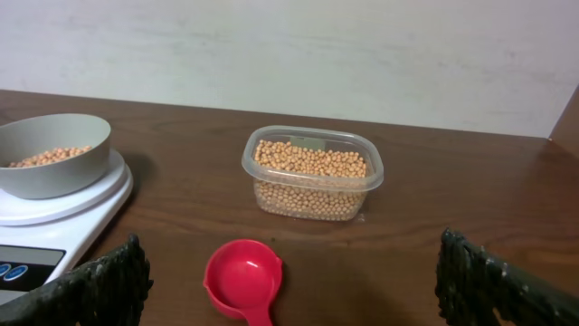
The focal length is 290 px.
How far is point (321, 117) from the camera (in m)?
0.622
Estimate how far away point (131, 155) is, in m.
0.441
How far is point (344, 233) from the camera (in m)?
0.335
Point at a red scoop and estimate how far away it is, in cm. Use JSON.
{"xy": [242, 278], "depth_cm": 26.2}
